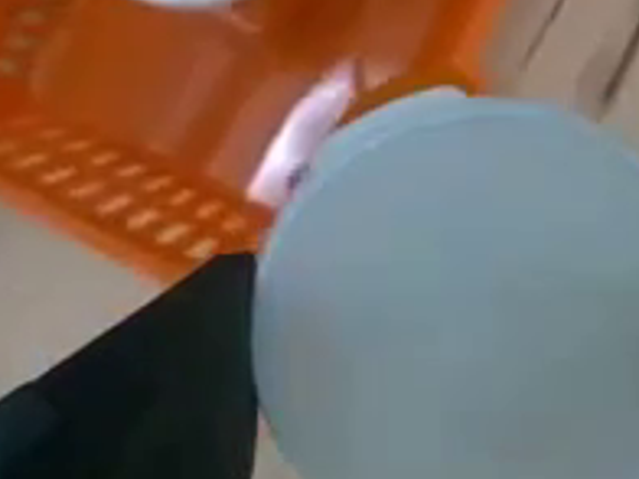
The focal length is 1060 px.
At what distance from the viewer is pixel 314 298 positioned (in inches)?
3.90

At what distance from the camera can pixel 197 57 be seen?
262 mm

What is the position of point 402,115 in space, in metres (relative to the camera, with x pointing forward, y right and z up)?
(0.100, 0.008, 0.012)

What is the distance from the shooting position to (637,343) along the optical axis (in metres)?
0.099

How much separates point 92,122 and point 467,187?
18.3cm

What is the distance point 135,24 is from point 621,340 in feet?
0.625

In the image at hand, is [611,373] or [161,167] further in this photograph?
[161,167]

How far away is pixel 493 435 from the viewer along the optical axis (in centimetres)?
10.1

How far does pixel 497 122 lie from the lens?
0.315 feet

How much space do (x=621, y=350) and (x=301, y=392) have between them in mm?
30

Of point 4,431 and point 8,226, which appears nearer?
point 4,431

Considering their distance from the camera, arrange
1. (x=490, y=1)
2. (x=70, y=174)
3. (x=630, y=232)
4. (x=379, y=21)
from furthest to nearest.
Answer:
(x=379, y=21) > (x=70, y=174) > (x=490, y=1) > (x=630, y=232)

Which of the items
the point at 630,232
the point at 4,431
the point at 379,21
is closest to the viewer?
the point at 4,431

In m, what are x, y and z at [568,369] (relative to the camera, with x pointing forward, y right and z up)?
(0.099, 0.023, -0.012)

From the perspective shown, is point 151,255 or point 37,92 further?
point 37,92

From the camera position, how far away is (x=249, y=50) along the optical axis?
10.25 inches

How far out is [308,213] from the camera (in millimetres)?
98

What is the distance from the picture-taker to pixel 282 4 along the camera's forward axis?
10.18 inches

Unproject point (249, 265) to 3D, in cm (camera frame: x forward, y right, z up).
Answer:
(10.4, -0.7, -0.2)

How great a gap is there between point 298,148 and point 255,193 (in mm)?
15

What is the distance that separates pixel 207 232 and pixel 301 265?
0.455 ft

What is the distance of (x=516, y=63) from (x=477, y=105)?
163 millimetres

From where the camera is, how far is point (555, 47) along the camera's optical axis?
10.00 inches
